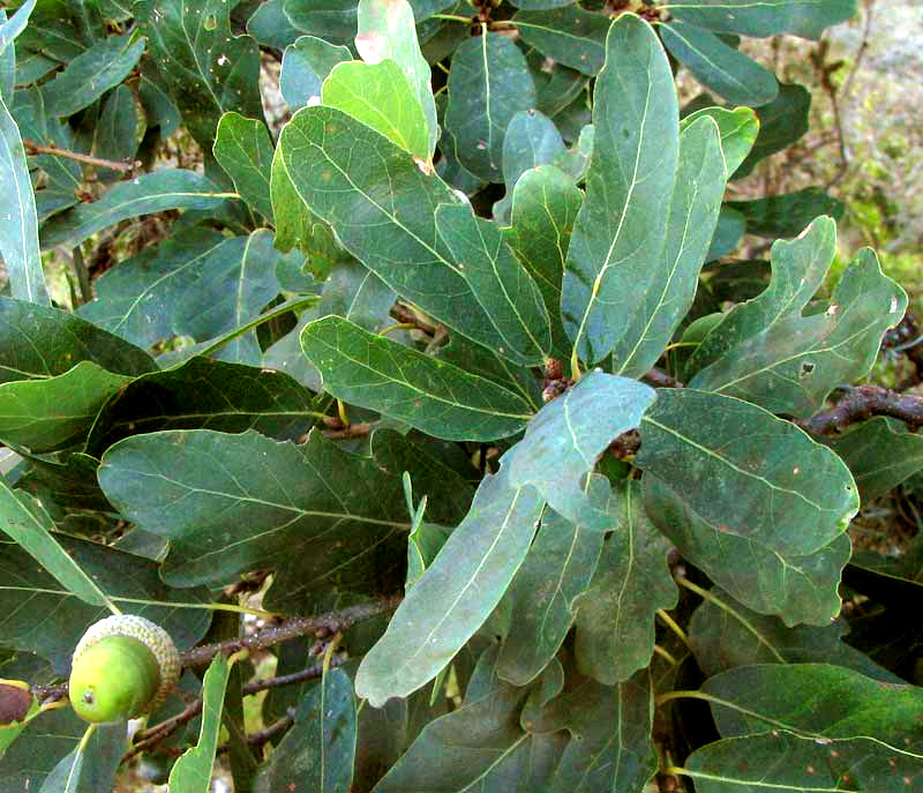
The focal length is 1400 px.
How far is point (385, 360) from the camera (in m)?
0.220
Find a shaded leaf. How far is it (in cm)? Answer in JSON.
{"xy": [621, 184], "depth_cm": 21.2}
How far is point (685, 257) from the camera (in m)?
0.223
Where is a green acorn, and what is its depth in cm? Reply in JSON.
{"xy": [122, 668], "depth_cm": 21.1}
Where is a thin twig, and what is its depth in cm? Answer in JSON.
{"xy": [263, 637], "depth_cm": 24.1}
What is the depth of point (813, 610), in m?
0.232
